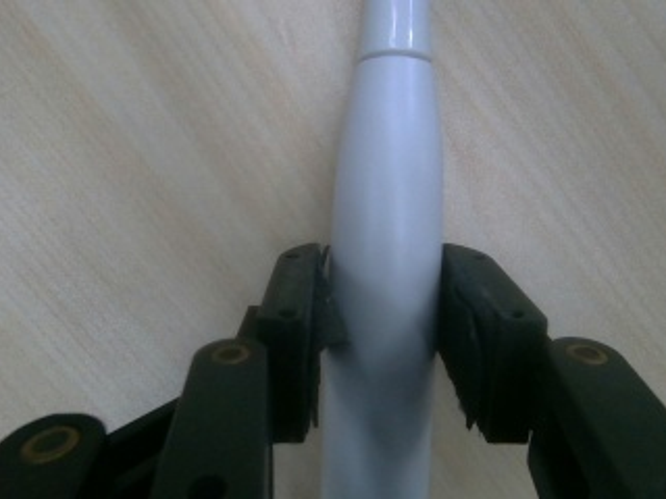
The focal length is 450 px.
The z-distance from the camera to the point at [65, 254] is 11.6 cm.
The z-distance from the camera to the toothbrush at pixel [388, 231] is 8.3 cm.
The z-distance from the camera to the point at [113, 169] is 11.4 cm.
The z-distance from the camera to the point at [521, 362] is 7.1 cm.
